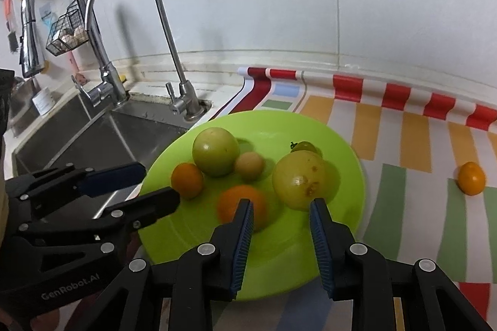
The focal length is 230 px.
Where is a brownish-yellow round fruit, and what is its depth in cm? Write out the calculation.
Location: (300, 175)
Edges: (299, 151), (299, 209)
Apparent size = 209 − 151 = 58 px
True size ≈ 4.6 cm
Distance from the camera = focal length × true size / apparent size = 230 × 4.6 / 58 = 18.2 cm
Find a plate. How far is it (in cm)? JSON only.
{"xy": [281, 263], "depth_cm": 15.2}
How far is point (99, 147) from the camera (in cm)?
35.4
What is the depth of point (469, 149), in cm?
22.4
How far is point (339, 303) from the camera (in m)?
0.135
